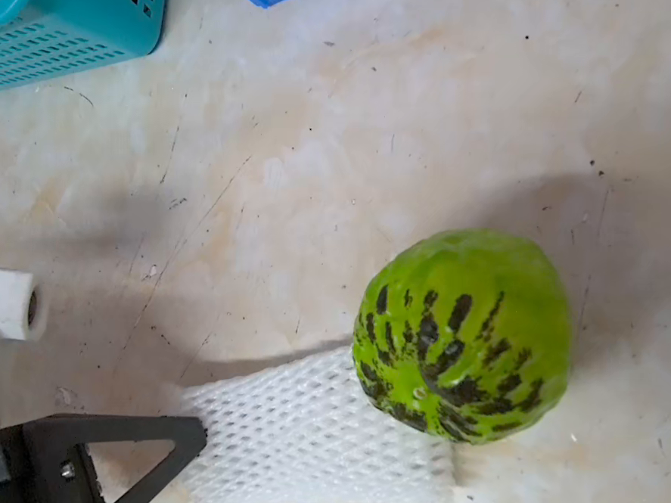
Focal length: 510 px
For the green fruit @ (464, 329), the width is 7 cm.
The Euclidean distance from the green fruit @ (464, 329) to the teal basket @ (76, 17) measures 28 cm.
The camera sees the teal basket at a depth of 29 cm.
